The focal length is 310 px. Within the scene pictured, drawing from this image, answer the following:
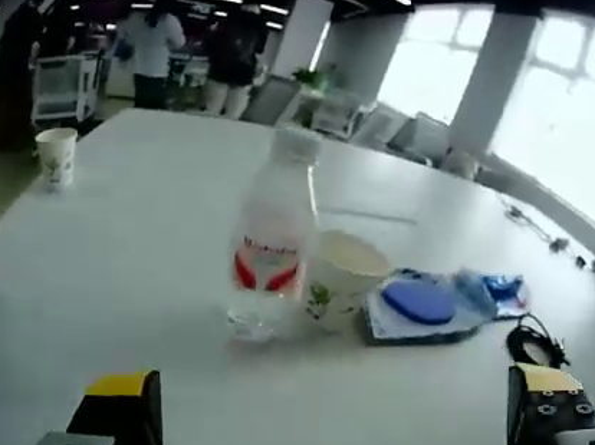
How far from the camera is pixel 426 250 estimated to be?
501 mm

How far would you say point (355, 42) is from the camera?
4.968 meters

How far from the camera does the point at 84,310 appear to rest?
0.708 feet

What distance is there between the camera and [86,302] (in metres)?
0.224

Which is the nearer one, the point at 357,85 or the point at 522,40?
the point at 522,40

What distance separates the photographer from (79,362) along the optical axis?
0.173 metres

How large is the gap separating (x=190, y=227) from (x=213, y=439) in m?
0.267

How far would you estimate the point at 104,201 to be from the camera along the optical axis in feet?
1.214

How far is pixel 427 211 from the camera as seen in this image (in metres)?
0.696

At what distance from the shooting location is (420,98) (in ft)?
11.488

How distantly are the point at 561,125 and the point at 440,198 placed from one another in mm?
2133

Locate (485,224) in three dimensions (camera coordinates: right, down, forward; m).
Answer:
(0.551, -0.001, 0.780)

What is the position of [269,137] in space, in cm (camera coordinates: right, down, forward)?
(-8.7, -25.9, 90.0)

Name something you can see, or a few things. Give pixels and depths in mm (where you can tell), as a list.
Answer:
- white worktop [95, 306]: 224 mm
- clear water bottle [270, 249]
- blue pouch [418, 306]: 331 mm
- paper cup [56, 157]

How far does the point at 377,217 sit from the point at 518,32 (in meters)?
3.190

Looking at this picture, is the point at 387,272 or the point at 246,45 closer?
the point at 387,272

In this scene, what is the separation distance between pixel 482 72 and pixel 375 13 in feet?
9.809

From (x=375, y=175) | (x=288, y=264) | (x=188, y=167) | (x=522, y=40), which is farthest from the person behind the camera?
(x=522, y=40)
